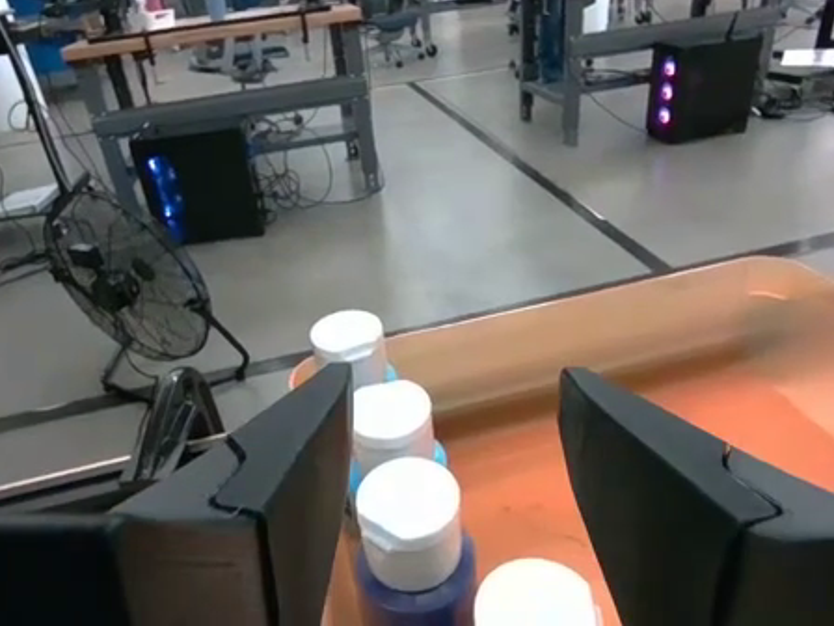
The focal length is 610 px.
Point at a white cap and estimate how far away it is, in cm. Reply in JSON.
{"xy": [533, 595], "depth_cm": 12.9}
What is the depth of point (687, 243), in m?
2.237
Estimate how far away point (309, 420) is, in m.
0.082
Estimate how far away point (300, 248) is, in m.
2.525
